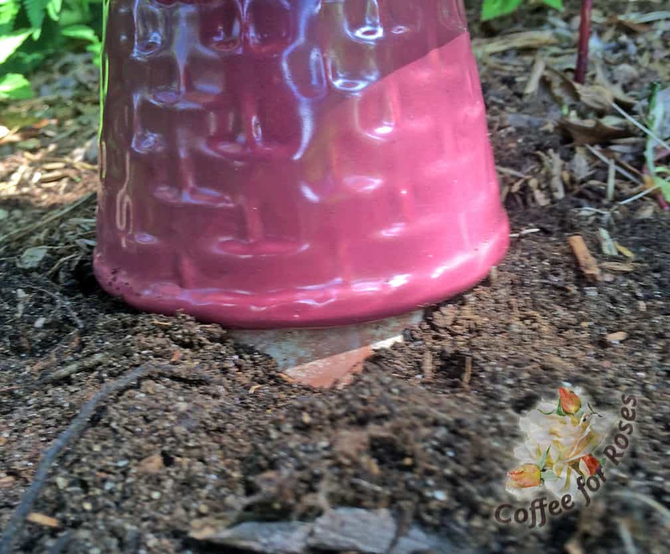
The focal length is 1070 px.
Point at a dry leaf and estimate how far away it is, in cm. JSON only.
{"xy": [592, 131], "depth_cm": 59.2}
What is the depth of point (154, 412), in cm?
42.5
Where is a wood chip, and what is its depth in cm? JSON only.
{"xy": [557, 175], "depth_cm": 58.1}
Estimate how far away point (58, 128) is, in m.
0.745
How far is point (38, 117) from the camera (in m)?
0.761
